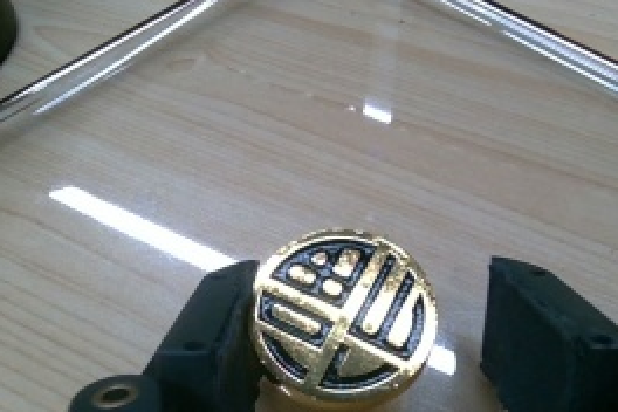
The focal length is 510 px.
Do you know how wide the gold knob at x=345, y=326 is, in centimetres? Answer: 3.0 cm.
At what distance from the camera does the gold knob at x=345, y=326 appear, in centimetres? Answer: 8.1 cm.
